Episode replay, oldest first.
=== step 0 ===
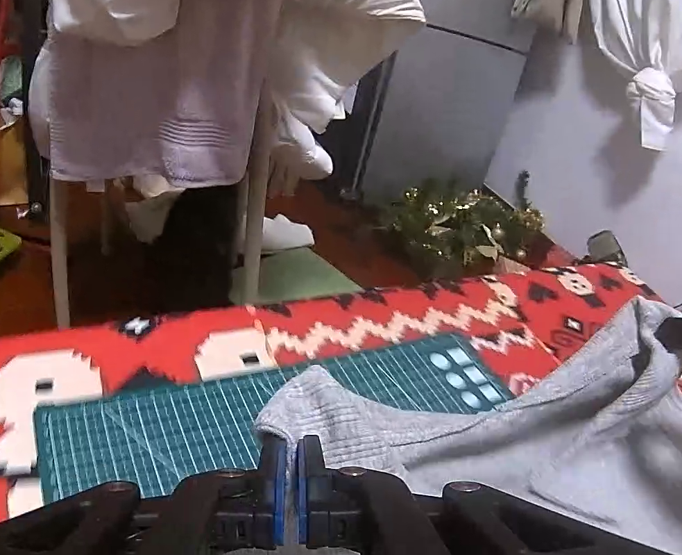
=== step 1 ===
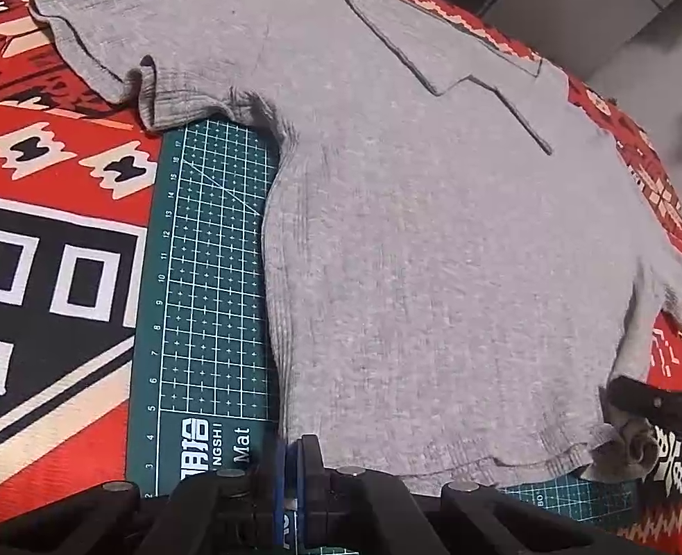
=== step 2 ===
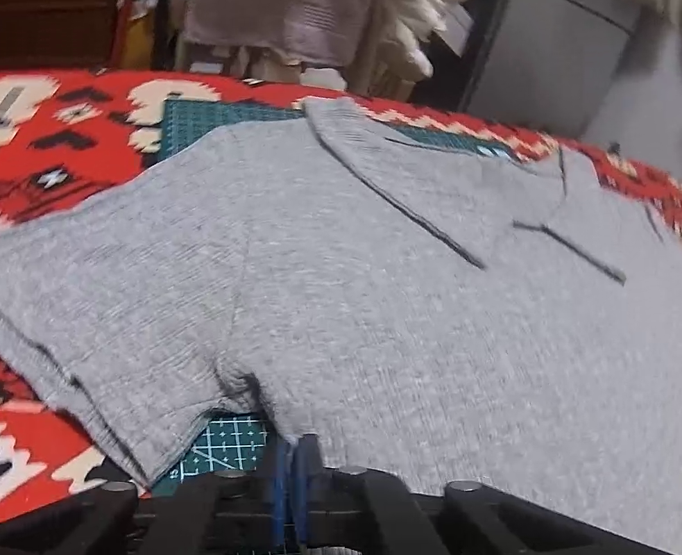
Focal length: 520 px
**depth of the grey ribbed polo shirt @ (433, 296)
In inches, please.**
Approx. 10.1 inches.

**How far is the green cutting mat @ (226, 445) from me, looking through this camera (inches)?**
Approx. 6.6 inches.

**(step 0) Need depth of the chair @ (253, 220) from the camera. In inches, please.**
Approx. 32.9 inches.

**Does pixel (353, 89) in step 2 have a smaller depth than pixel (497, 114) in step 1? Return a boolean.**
False

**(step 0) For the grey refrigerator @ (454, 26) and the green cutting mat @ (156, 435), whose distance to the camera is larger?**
The grey refrigerator.

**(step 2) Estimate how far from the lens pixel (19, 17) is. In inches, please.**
Approx. 48.0 inches.

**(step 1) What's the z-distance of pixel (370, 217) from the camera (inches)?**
Approx. 10.1 inches.

